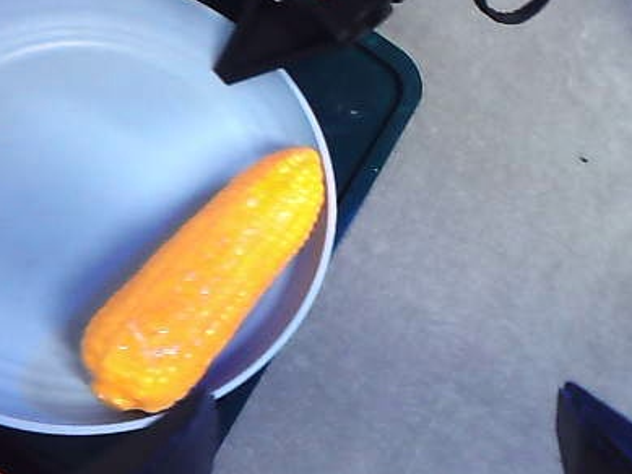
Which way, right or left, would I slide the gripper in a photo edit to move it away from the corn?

right

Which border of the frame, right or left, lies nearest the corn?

left

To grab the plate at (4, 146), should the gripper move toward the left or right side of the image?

left

